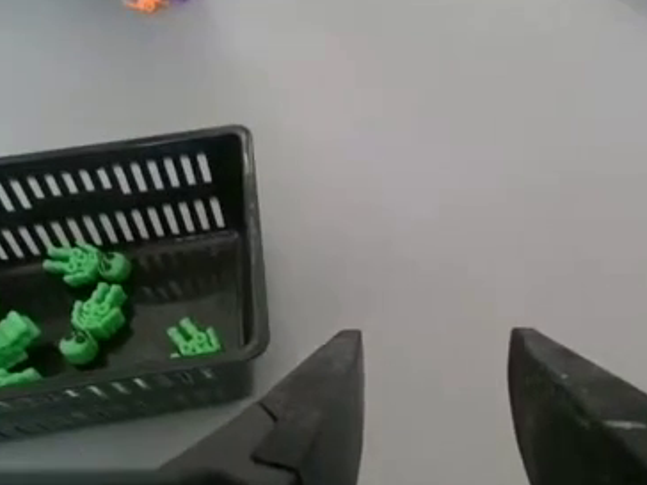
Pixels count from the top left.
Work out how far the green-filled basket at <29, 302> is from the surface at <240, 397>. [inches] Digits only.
4.3

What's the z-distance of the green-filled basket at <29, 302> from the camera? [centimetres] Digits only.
26.0

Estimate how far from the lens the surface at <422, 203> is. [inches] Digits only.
11.2

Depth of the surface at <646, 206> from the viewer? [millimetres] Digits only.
269

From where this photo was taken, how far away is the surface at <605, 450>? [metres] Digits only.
0.065

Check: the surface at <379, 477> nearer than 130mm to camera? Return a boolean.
false

